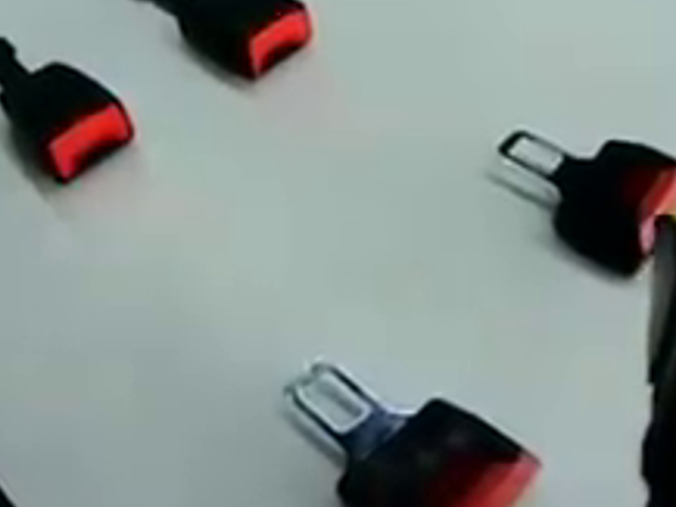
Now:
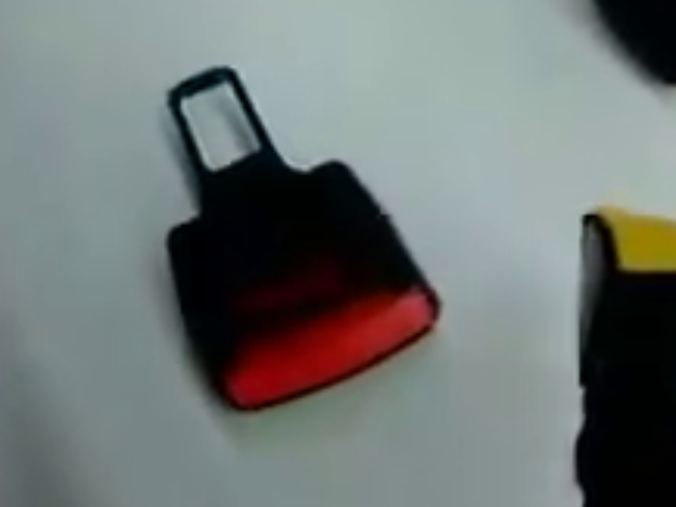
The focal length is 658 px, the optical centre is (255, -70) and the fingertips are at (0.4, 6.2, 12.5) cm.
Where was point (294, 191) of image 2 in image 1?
[412, 427]
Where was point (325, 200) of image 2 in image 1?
[438, 425]
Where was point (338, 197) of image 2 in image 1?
[446, 420]
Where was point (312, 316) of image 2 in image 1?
[462, 494]
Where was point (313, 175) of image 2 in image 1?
[420, 413]
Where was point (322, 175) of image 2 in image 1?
[427, 411]
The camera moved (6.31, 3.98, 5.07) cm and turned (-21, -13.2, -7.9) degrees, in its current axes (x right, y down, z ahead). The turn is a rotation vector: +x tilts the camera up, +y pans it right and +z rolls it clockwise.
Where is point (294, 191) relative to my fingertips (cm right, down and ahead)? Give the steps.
Same point in image 1: (412, 427)
Lens distortion: too large to triangulate
Estimated depth: about 13.6 cm
Right of the camera: about 0.9 cm
Down from the camera: about 5.7 cm
From the fingertips = (right, down, depth) - fingertips = (0.9, 5.7, 13.6) - (0.4, 6.2, 12.5) = (0.5, -0.5, 1.1) cm
Between the fingers? maybe
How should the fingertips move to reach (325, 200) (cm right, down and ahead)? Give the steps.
Same point in image 1: (438, 425)
Lens distortion: too large to triangulate
Estimated depth: about 13.2 cm
Right of the camera: about 1.5 cm
Down from the camera: about 5.8 cm
From the fingertips = (right, down, depth) - fingertips = (1.5, 5.8, 13.2) - (0.4, 6.2, 12.5) = (1.1, -0.4, 0.7) cm
Between the fingers? maybe
